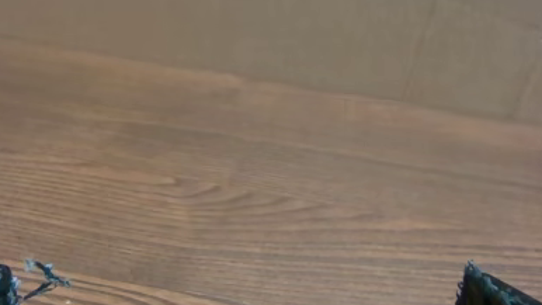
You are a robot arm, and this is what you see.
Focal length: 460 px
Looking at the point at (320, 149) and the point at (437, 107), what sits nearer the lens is the point at (320, 149).
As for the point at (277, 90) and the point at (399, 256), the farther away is the point at (277, 90).
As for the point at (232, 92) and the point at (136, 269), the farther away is the point at (232, 92).
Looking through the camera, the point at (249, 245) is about 354 mm away.
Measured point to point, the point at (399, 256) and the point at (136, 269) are 202 mm apart.
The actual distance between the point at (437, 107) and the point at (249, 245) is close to 390 mm.
